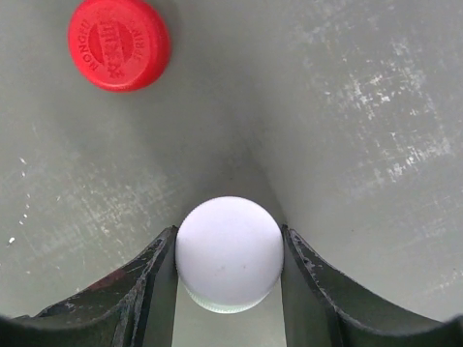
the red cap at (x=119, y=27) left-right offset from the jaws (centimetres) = 4 to the left
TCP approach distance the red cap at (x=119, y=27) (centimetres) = 4
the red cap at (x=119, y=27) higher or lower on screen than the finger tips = higher
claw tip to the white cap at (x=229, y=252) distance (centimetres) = 2
